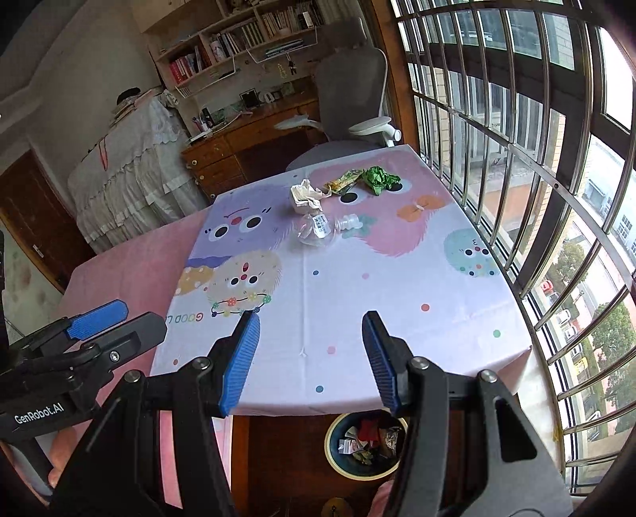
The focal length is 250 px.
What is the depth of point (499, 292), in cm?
31.4
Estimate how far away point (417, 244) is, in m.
0.439
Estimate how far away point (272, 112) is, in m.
1.346
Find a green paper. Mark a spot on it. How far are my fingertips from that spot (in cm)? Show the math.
Where the fingertips would meet: pixel (314, 315), depth ≈ 12.9 cm
Green paper: pixel (374, 176), depth ≈ 57.1 cm
Forward = object depth − fingertip depth = 57.1 − 12.9 = 44.2 cm
Right of the fingertips ≈ 15.2 cm
Down from the fingertips ≈ -21.2 cm
Distance = √(forward² + right² + down²) = √(44.2² + 15.2² + (-21.2)²) = 51.3 cm
